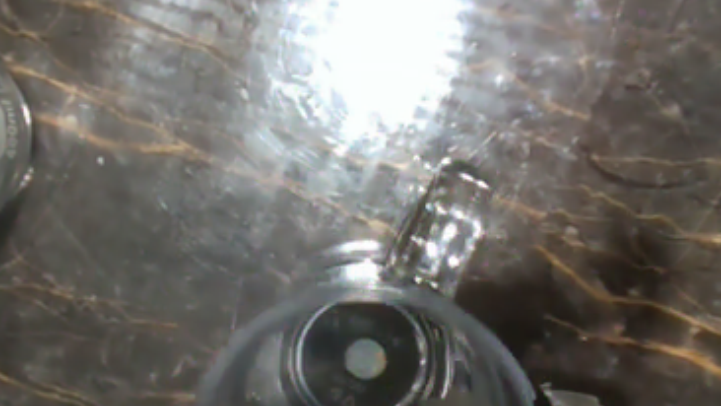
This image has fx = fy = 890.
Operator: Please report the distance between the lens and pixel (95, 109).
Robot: 34 cm
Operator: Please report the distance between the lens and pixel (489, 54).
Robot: 34 cm
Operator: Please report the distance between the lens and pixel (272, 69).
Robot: 34 cm
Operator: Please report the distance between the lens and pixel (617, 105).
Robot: 35 cm
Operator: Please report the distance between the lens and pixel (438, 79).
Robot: 34 cm
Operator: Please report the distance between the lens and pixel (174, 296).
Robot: 35 cm
